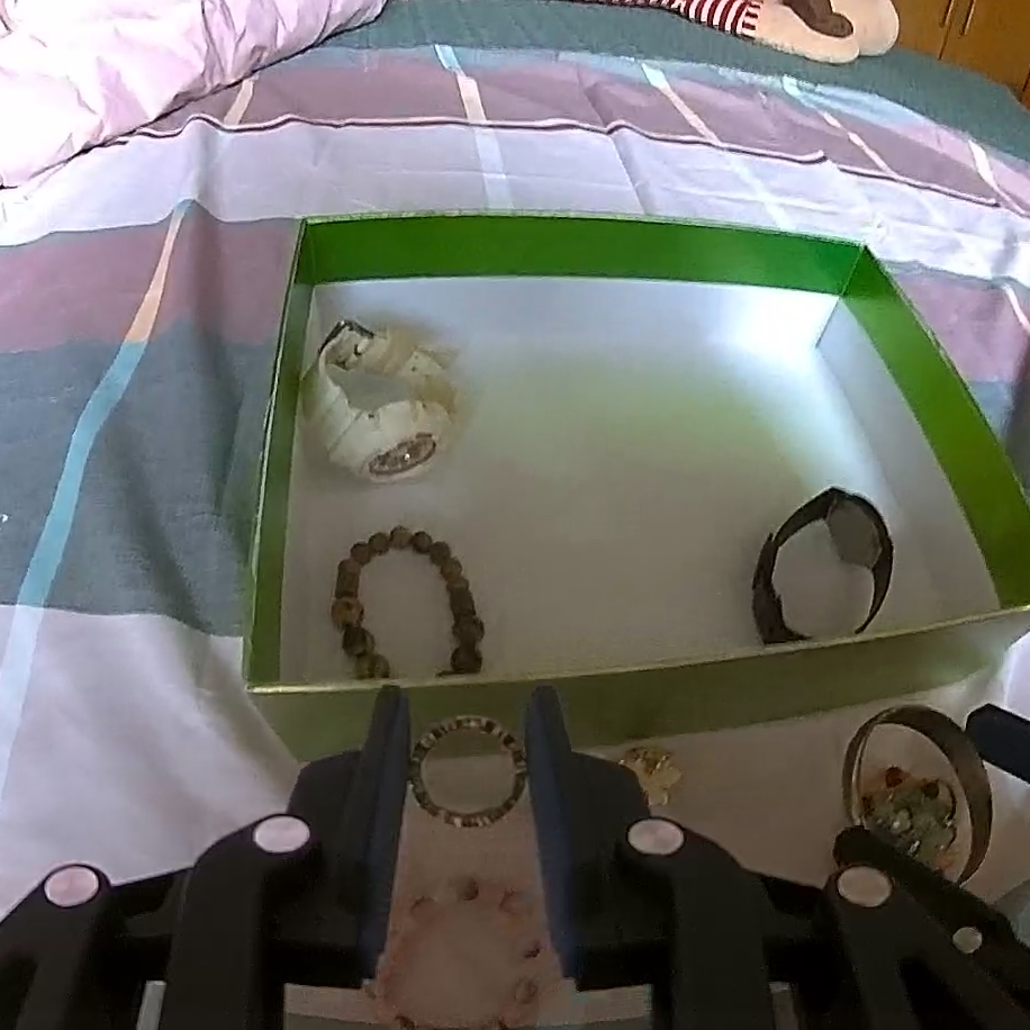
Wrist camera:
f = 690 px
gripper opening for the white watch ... 5.7 cm
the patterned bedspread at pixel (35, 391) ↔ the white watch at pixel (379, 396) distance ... 19.6 cm
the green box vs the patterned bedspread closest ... The green box
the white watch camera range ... 26.0 cm
